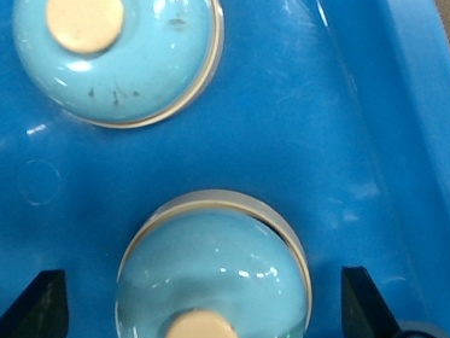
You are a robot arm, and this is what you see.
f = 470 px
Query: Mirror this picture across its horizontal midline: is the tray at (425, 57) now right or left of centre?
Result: right
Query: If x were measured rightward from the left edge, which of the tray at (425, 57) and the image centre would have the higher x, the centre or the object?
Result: the object
